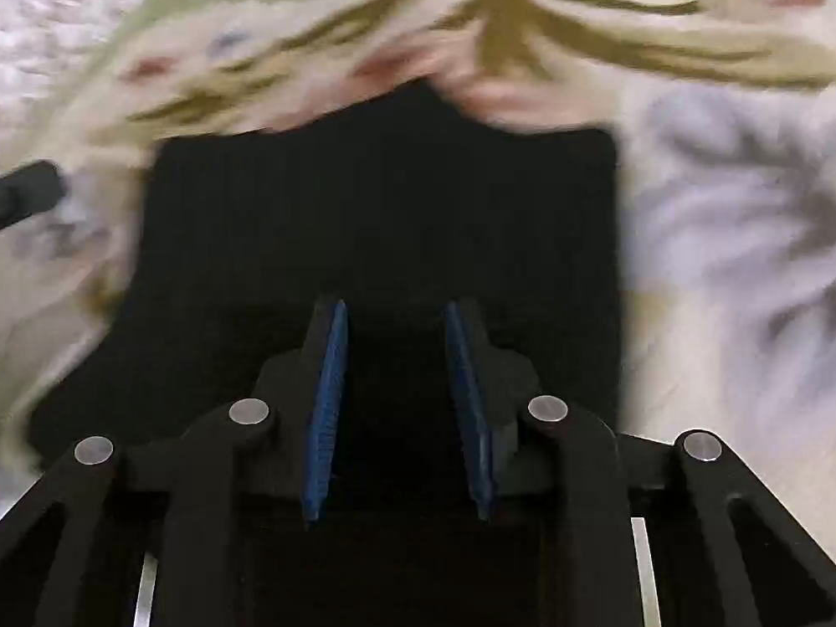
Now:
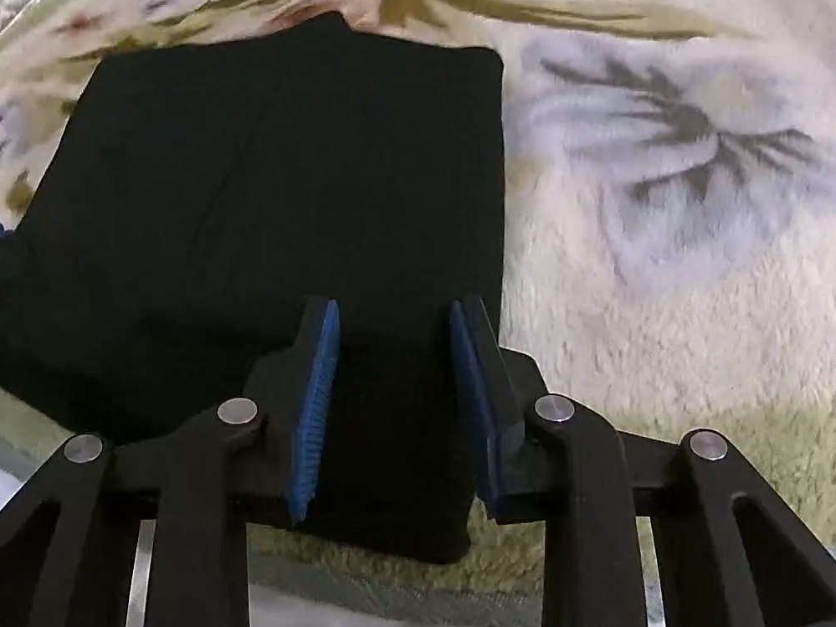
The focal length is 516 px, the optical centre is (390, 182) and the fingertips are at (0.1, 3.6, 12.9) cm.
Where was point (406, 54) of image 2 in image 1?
[509, 144]
